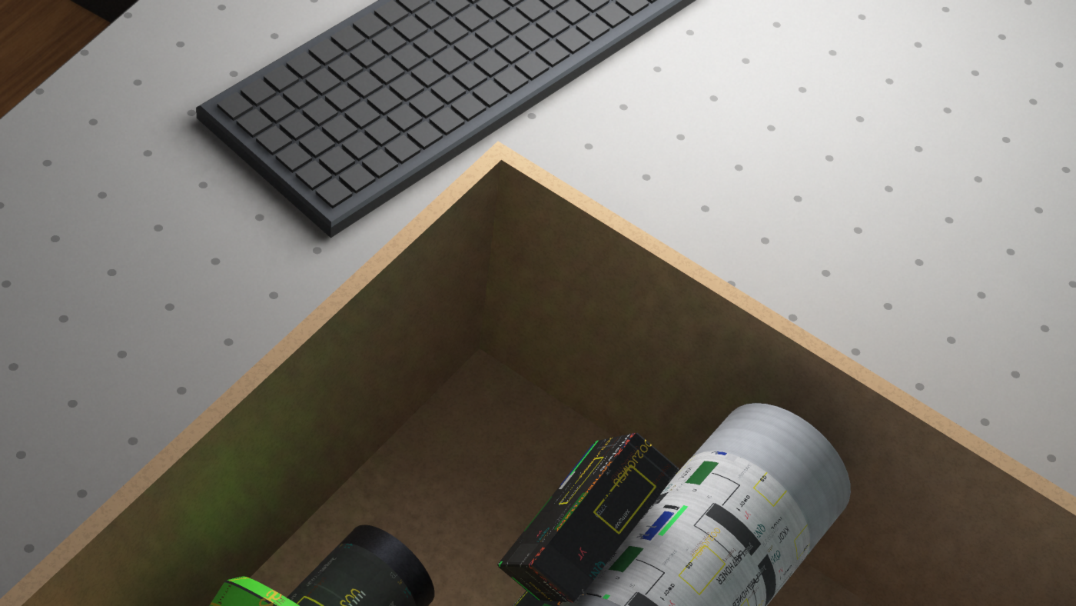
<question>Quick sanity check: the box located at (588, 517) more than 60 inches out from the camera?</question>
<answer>no</answer>
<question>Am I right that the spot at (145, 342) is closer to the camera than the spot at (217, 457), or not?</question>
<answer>no</answer>
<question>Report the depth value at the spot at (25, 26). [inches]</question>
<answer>around 93.6 inches</answer>
